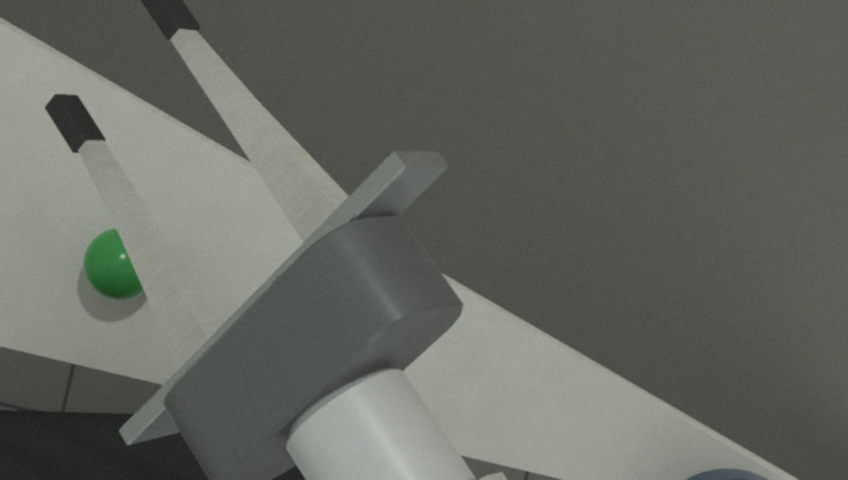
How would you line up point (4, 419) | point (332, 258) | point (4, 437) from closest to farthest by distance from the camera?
point (332, 258), point (4, 437), point (4, 419)

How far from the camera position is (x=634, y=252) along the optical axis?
1.496 meters

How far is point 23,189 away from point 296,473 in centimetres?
25.2

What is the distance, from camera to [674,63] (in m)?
1.487

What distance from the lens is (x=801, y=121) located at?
1490mm

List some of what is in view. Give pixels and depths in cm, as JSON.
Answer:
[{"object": "ball", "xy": [111, 267], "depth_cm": 73.9}]

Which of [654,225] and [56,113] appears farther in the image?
[654,225]

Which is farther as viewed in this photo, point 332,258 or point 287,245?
point 287,245

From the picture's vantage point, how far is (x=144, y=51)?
4.872 feet

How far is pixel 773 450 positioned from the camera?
1.507 metres

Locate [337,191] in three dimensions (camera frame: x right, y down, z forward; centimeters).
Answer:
(-2.5, -1.4, 40.4)

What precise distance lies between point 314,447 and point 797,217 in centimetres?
119.3

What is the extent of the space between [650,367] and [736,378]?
94 mm

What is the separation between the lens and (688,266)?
1497mm

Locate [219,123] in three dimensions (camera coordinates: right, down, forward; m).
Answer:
(-0.218, -0.124, 1.489)

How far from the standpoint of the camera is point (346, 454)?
1.246 feet

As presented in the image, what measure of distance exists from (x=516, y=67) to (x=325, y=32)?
8.14 inches

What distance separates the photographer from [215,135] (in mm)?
1489
